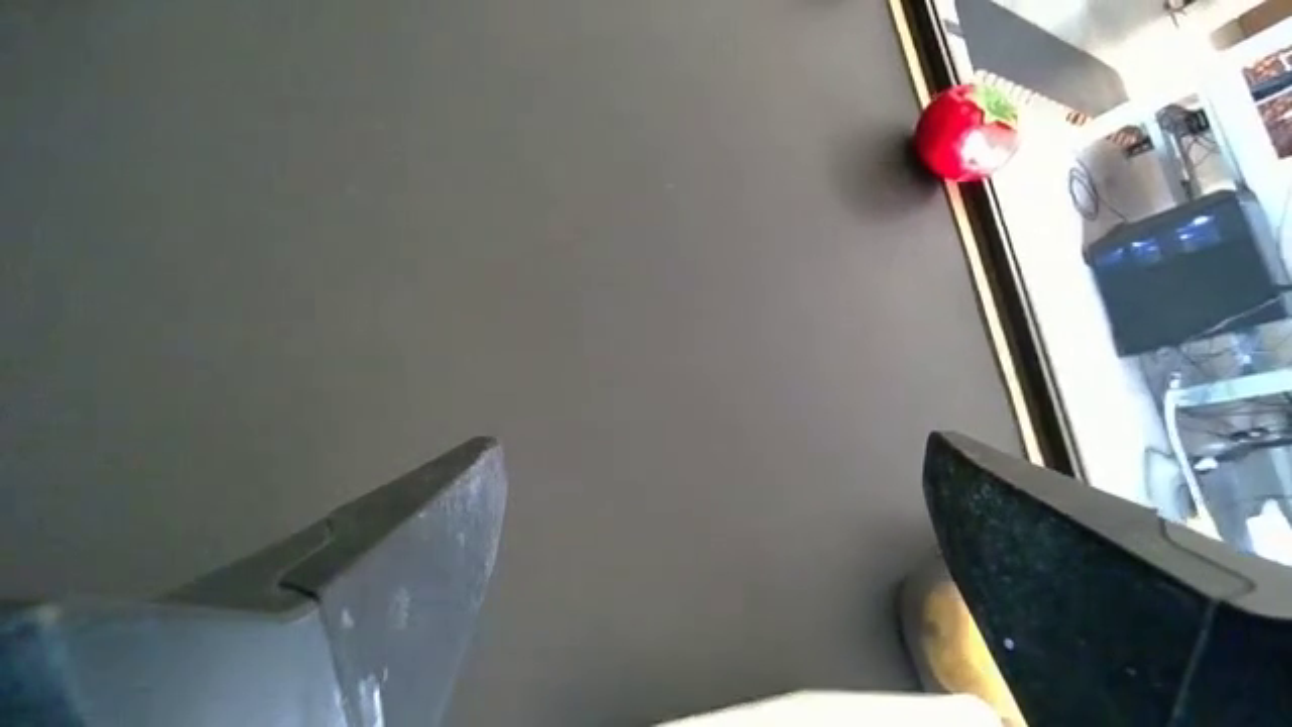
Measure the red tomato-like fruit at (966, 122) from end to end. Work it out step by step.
True size ≈ 6.5 cm
Endpoints: (966, 85), (966, 180)
Apparent size = 180 - 85 = 95 px
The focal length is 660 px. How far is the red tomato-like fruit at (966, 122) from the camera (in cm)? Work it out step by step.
Distance = focal length × true size / apparent size = 660 × 6.5 / 95 = 45.2 cm
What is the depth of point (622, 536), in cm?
28.7
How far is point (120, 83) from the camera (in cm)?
23.3
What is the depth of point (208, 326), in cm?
22.7
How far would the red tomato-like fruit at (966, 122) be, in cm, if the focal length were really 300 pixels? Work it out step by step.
Distance = focal length × true size / apparent size = 300 × 6.5 / 95 = 20.5 cm
